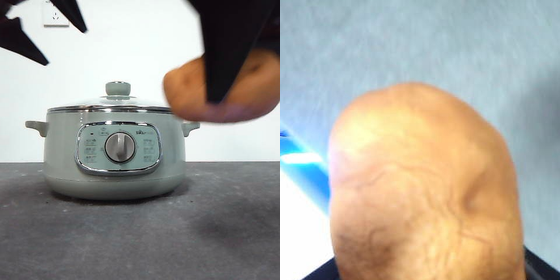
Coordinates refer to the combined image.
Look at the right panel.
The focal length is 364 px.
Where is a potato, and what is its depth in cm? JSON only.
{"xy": [426, 245], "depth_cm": 8.2}
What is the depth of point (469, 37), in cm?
23.3
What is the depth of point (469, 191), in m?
0.086
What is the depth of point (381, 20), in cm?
23.8
